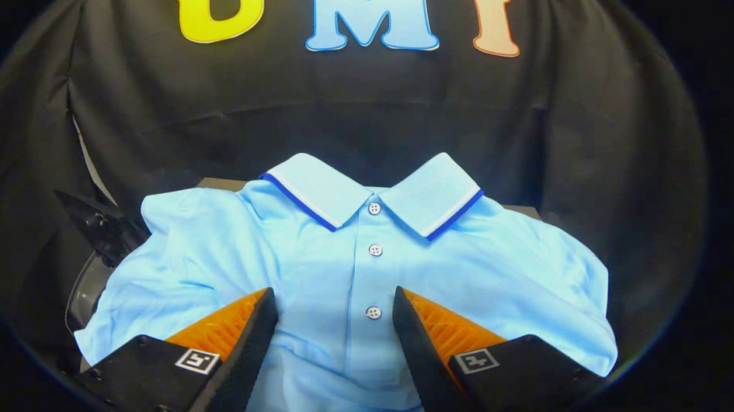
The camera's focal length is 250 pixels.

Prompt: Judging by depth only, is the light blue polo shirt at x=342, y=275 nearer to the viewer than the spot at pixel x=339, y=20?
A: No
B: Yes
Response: B

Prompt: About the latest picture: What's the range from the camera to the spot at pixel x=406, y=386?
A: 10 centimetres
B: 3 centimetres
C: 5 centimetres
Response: A

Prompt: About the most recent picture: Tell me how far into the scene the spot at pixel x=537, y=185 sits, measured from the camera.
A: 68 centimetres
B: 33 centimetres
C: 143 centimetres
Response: A

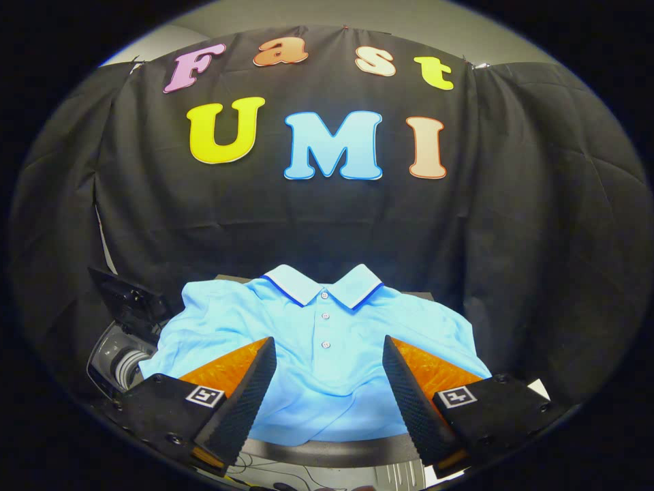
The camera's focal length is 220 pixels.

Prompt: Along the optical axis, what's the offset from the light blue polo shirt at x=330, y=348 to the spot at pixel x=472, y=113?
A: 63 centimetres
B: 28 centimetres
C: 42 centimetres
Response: C

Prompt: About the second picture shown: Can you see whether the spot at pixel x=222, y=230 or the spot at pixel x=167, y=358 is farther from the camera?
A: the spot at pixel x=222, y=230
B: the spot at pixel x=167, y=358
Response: A

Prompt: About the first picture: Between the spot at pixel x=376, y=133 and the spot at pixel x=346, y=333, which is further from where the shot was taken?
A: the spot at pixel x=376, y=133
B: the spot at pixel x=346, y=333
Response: A

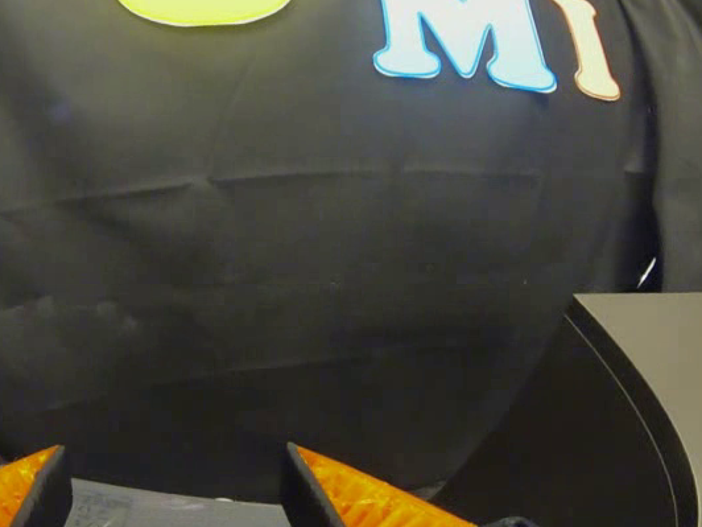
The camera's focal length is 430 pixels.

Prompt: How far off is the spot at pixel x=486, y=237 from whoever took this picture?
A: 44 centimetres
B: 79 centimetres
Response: B

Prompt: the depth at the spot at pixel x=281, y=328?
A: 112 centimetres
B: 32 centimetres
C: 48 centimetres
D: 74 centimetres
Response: D

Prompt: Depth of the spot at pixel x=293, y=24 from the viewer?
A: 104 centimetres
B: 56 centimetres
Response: B

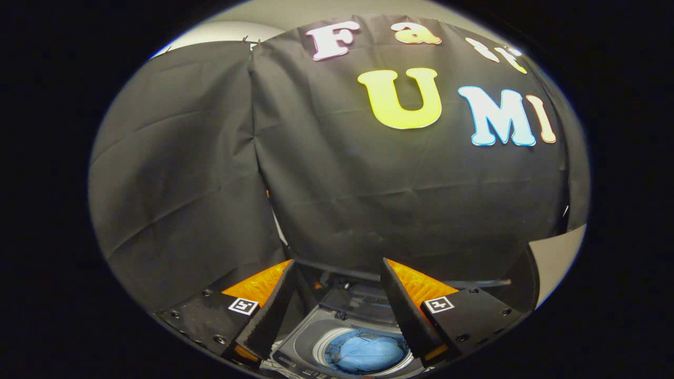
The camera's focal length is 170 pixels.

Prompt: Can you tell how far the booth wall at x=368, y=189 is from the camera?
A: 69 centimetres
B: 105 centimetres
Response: A

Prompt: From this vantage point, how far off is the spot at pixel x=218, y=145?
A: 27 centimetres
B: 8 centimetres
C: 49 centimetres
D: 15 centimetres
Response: C

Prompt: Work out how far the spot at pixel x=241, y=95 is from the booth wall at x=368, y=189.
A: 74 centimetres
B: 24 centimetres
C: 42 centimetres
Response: A

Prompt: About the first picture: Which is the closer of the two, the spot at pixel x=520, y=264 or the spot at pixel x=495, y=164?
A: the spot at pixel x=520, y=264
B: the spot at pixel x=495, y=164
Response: A

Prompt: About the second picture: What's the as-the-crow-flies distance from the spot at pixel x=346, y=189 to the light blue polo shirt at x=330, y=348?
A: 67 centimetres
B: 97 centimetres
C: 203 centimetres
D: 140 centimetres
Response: A

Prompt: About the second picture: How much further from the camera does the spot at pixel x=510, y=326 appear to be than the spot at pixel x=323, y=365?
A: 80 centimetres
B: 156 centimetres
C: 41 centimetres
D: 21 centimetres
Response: C

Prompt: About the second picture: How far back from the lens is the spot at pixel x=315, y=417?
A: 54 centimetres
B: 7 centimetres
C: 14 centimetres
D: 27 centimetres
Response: C

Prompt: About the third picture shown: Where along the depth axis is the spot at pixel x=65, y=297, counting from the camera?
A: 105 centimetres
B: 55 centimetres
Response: B

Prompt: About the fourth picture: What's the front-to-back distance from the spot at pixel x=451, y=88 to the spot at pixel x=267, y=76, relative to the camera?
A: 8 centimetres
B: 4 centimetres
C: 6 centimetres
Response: A

